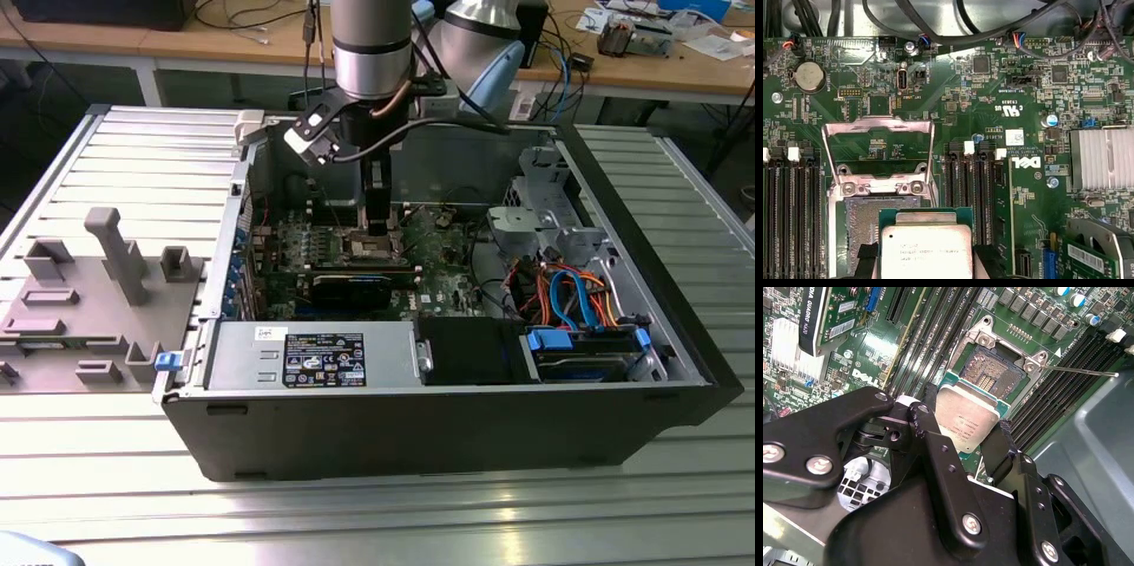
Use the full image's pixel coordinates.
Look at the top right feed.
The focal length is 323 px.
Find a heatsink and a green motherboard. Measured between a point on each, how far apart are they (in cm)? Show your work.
Heatsink: pixel (1106, 158), depth ≈ 22.0 cm
Green motherboard: pixel (972, 106), depth ≈ 23.2 cm
Difference in the image plane ≈ 9.8 cm
Depth difference = 23.2 − 22.0 = 1.2 cm
Total distance = √(difference in the image plane² + depth difference²) = √(9.8² + 1.2²) = 9.9 cm
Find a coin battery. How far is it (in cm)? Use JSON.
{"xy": [808, 76], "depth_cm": 22.5}
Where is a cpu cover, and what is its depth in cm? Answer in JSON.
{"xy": [878, 123], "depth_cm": 22.5}
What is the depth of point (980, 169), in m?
0.224
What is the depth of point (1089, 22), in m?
0.238
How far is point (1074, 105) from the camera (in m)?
0.234
